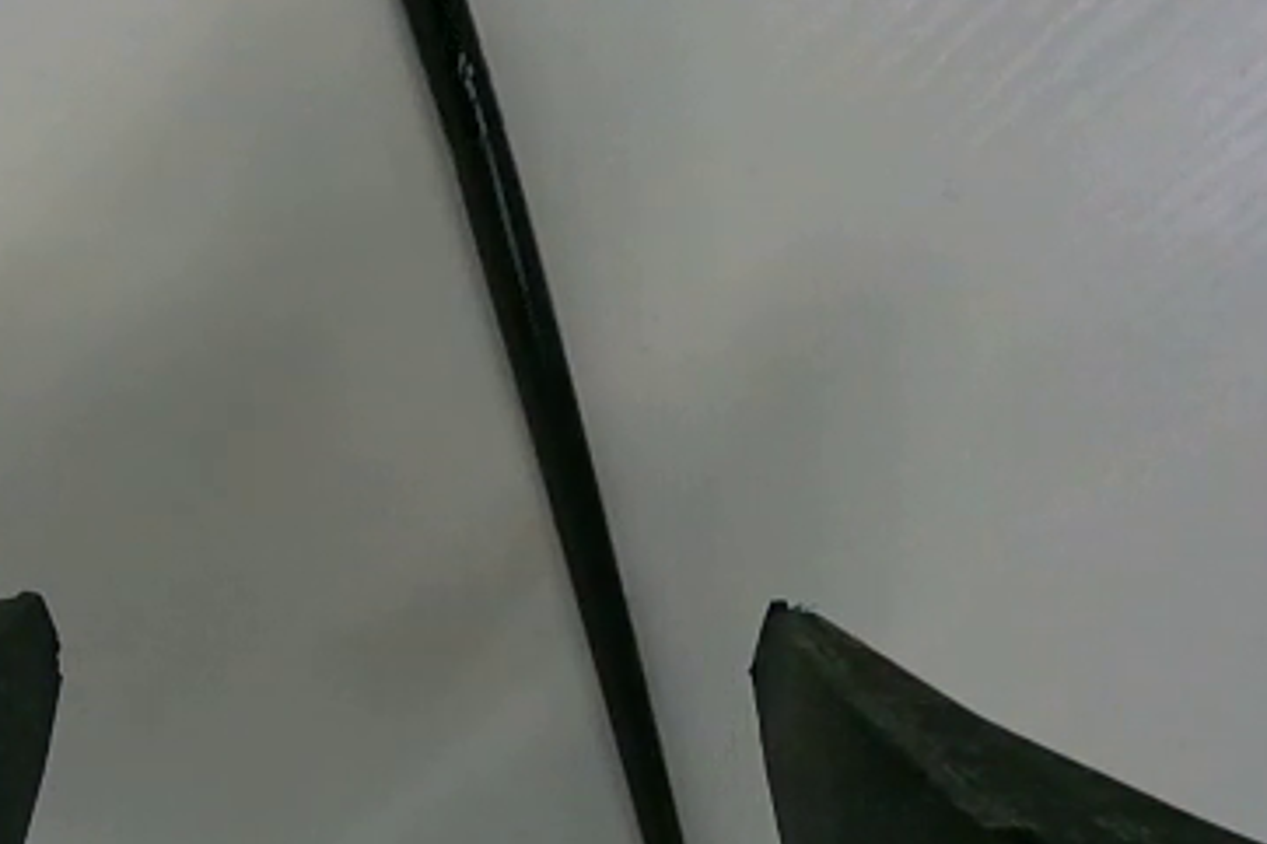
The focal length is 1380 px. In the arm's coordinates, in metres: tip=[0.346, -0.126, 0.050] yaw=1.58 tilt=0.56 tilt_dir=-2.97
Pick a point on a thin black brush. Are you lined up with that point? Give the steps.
Thin black brush: pixel (505, 285)
Spot straight below the gripper: (443, 503)
Error right in the picture: about 0.009 m
Error up in the picture: about 0.031 m
Picture right, in the arm's axes = (cos(yaw), sin(yaw)) = (cos(1.58), sin(1.58)) = (-0.009, 1.000)
Picture up, in the arm's axes = (-sin(yaw), cos(yaw)) = (-1.000, -0.009)
Move = error right * picture right + error up * picture up = 0.009 * (-0.009, 1.000) + 0.031 * (-1.000, -0.009) = (-0.031, 0.009) m
Goal = tip + move = (0.346, -0.126) + (-0.031, 0.009) = (0.315, -0.117) m
Length of the move = sqrt((-0.031)^2 + 0.009^2) = 0.032 m
Lined up (within 0.02 m)? 0.032 >= 0.02, so no
